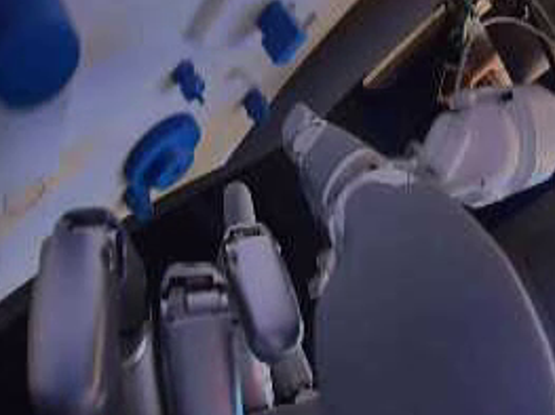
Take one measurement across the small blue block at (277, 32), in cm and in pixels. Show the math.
Physical size ≈ 2.1 cm
Endpoints: (262, 45), (293, 20)
Size in the image = √((293 - 262)² + (45 - 20)²) = 40 px
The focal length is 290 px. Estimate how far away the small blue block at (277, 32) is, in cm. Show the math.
Depth = focal length · physical size / size in the image = 290 · 2.1 / 40 = 15.2 cm
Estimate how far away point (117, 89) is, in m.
0.109
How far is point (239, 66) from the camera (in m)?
0.190
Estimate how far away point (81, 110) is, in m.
0.097
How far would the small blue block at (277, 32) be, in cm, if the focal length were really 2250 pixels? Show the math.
Depth = focal length · physical size / size in the image = 2250 · 2.1 / 40 = 118.1 cm
